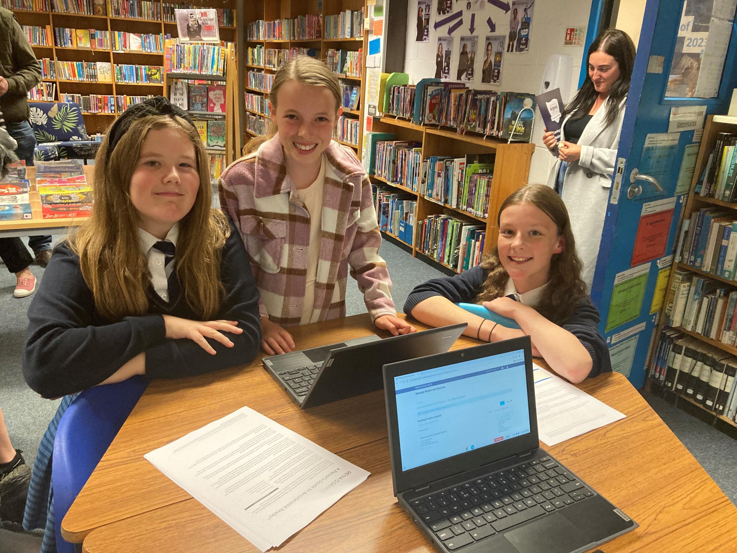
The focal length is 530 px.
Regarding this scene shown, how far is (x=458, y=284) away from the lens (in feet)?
5.36

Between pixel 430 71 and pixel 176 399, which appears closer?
pixel 176 399

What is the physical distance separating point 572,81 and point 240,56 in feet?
18.5

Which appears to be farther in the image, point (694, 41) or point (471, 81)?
point (471, 81)

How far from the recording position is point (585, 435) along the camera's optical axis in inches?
41.4

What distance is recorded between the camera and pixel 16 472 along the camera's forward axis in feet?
5.29

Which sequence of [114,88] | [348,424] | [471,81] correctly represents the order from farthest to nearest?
[114,88] > [471,81] > [348,424]

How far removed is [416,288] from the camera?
1.61 meters

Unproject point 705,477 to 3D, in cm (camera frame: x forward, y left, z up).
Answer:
(96, -61, -36)

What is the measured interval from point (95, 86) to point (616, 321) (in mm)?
6807

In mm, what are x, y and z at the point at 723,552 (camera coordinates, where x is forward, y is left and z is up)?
(792, -530, -412)

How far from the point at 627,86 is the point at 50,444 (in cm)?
262

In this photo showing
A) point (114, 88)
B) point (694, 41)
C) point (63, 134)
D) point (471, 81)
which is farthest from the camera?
point (114, 88)

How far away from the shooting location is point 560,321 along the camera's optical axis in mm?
1431

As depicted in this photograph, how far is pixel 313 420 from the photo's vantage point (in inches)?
40.9

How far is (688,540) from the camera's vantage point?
0.81 metres

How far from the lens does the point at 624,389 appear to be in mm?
1258

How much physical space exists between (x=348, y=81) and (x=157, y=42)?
291 cm

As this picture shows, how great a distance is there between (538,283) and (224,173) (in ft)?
3.07

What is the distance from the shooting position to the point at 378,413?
1.08m

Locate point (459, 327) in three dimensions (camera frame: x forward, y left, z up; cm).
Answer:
(110, -19, -11)

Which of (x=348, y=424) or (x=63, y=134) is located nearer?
(x=348, y=424)

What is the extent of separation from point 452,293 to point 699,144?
1486 mm
